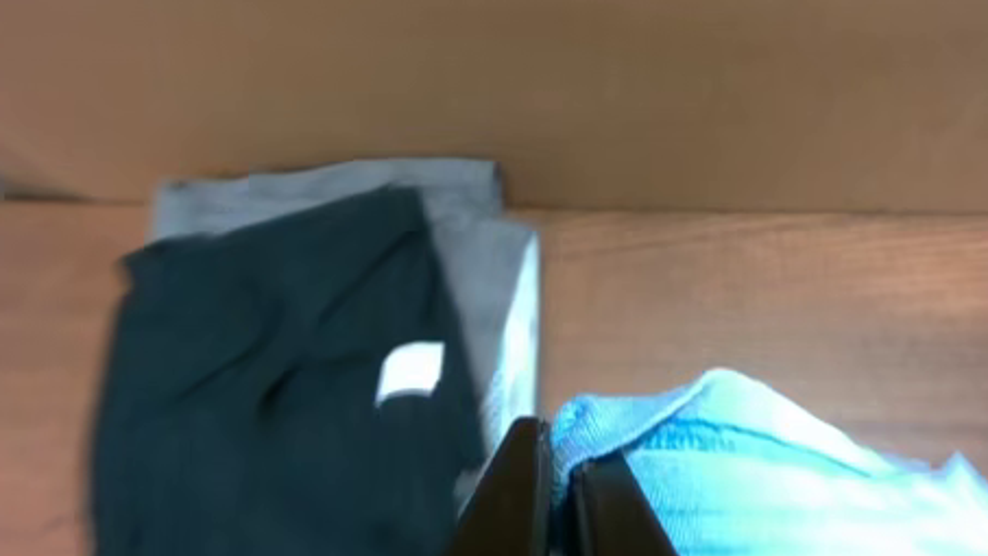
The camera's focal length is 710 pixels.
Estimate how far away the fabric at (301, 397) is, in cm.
39.9
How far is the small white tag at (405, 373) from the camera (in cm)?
39.7
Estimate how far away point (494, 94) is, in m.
0.443
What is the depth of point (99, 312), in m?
0.555
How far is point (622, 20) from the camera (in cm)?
38.4
